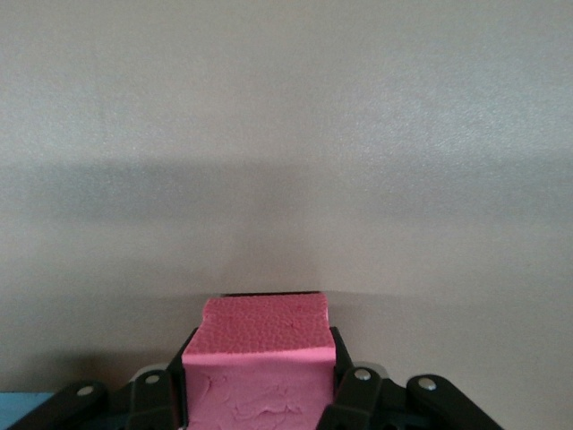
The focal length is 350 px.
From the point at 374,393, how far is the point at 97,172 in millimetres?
163

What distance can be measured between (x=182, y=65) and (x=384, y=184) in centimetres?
11.5

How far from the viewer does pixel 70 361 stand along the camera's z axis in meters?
0.192

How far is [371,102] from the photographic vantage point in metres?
0.166

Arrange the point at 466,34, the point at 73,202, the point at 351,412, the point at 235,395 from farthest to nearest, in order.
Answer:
1. the point at 73,202
2. the point at 466,34
3. the point at 235,395
4. the point at 351,412

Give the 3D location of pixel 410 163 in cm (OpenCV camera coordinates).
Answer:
(6.0, -2.6, 17.0)

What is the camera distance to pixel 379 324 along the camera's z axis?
18.3cm

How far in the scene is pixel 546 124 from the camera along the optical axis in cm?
16.4

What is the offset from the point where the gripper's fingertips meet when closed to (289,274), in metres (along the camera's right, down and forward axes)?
(0.011, -0.030, 0.016)

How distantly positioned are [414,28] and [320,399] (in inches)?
6.45

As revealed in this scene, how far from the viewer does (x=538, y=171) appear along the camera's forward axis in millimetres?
167

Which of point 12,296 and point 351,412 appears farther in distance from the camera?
point 12,296

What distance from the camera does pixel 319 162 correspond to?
171 millimetres

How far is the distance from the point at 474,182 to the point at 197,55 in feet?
0.488

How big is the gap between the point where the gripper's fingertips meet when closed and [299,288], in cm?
3.2

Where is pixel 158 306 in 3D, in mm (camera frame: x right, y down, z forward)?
(-69, 48, 182)

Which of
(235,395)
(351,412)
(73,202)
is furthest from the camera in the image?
(73,202)

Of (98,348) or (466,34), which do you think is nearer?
(466,34)

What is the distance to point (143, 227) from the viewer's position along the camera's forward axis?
0.177m

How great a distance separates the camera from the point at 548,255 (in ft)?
0.570

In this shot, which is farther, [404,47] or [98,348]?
[98,348]

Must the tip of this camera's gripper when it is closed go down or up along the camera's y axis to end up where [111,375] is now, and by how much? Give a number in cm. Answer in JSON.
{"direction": "down", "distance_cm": 2.9}

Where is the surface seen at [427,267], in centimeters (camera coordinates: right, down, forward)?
(7.1, 2.6, 17.7)

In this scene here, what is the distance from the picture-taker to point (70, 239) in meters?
0.181

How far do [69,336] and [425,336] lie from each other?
0.194m

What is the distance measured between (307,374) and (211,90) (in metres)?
0.134

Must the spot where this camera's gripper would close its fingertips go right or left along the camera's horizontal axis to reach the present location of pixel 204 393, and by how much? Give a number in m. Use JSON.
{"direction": "left", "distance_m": 0.019}
